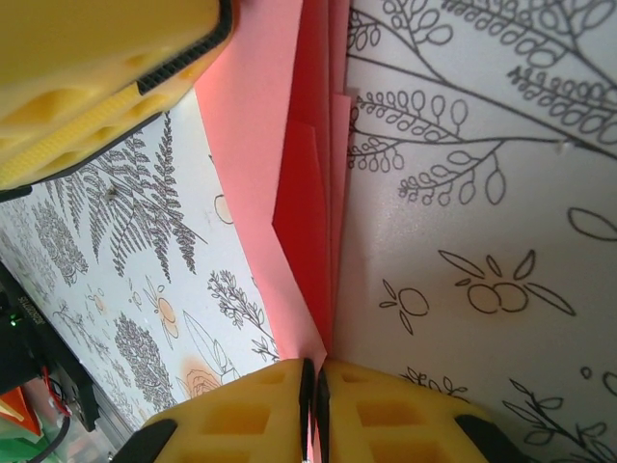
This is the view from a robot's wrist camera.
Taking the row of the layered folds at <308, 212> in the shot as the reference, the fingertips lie below it.
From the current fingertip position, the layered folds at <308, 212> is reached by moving 0.1 inches to the left, 1.7 inches up and 0.1 inches back.
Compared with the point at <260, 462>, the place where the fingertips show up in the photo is higher.
